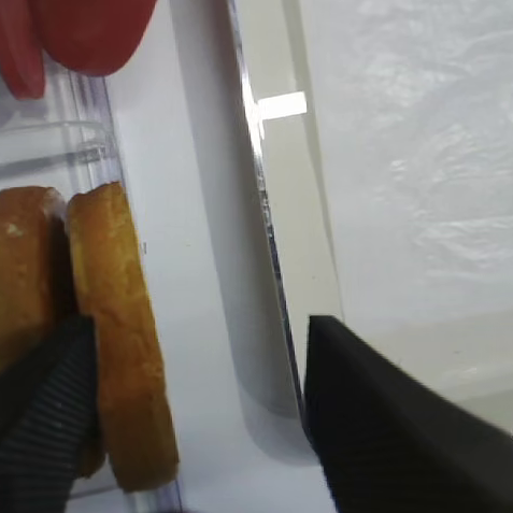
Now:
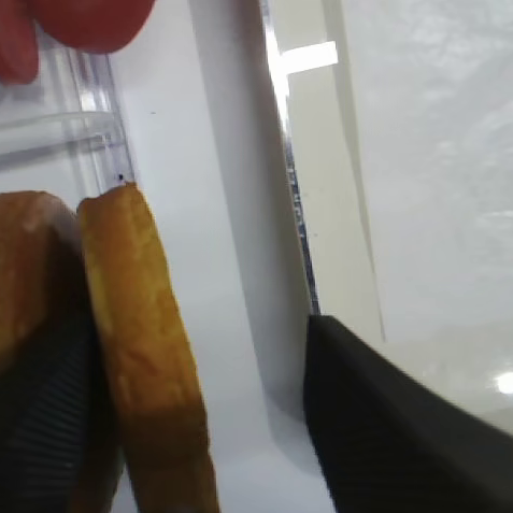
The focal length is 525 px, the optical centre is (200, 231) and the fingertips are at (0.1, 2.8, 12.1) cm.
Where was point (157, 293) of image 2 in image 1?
[126, 263]
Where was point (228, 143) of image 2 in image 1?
[207, 158]
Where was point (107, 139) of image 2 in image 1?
[101, 151]
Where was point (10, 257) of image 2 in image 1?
[33, 229]
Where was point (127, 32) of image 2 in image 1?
[121, 57]
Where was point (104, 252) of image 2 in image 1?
[86, 232]
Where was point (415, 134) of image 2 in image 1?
[371, 154]
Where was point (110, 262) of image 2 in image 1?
[90, 240]
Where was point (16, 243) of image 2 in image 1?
[37, 219]
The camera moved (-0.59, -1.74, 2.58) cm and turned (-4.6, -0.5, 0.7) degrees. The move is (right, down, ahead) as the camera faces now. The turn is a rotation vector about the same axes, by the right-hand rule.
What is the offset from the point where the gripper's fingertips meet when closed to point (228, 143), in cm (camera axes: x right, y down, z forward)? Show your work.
In image 1: (207, 158)
Lens distortion: small
With the camera's turn undone = (207, 158) rotated by (4.6, 0.5, -0.7) degrees = (211, 114)
Disparity in y = 114 - 143 = -29 px
Pixels from centre = 114 - 231 = -117 px
Depth = (focal length · move down - pixels from centre · move ahead) / disparity = (525 · (-1.74) - (-117) · 2.58) / (-29) = (-913.5 - (-301.86)) / (-29) = -611.64 / (-29) = 21.1 cm
Right of the camera = (x - centre x) · depth / focal length = (228 - 200) · 21.1 / 525 = 1.1 cm
Down from the camera = (y - centre y) · depth / focal length = (143 - 231) · 21.1 / 525 = -3.5 cm
Offset = (right, down, depth) - fingertips = (1.1, -3.5, 21.1) - (0.1, 2.8, 12.1) = (1.0, -6.3, 9.0) cm
Between the fingers? no
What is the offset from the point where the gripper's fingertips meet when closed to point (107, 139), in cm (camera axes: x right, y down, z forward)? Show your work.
In image 1: (101, 151)
Lens distortion: small
With the camera's turn undone = (101, 151) rotated by (4.6, 0.5, -0.7) degrees = (103, 109)
Disparity in y = 109 - 139 = -30 px
Pixels from centre = 109 - 231 = -122 px
Depth = (focal length · move down - pixels from centre · move ahead) / disparity = (525 · (-1.74) - (-122) · 2.58) / (-30) = (-913.5 - (-314.76)) / (-30) = -598.74 / (-30) = 20.0 cm
Right of the camera = (x - centre x) · depth / focal length = (107 - 200) · 20.0 / 525 = -3.5 cm
Down from the camera = (y - centre y) · depth / focal length = (139 - 231) · 20.0 / 525 = -3.5 cm
Offset = (right, down, depth) - fingertips = (-3.5, -3.5, 20.0) - (0.1, 2.8, 12.1) = (-3.6, -6.3, 7.9) cm
Between the fingers? no
